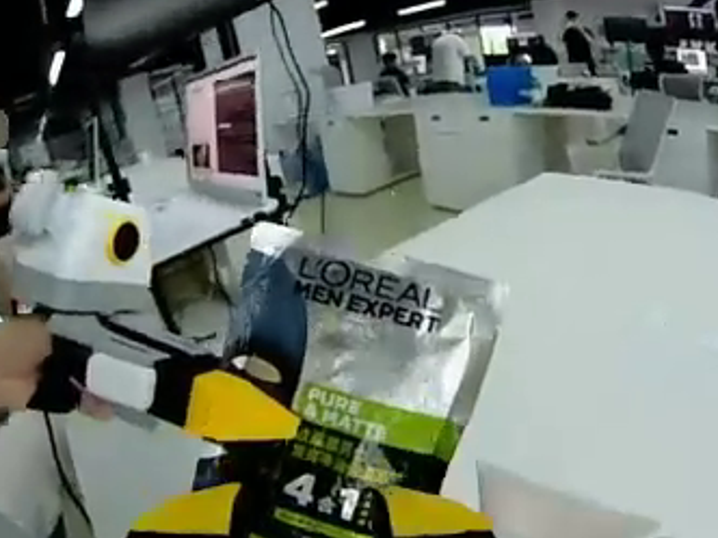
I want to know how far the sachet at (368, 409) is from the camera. 18.7 centimeters
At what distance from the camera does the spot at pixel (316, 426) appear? 18.9 centimeters
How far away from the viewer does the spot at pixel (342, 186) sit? 381.6 centimeters
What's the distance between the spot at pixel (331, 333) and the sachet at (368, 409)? 3.6 centimeters
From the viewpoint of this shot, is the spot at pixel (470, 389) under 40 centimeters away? yes
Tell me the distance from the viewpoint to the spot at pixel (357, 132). 359.5 centimeters
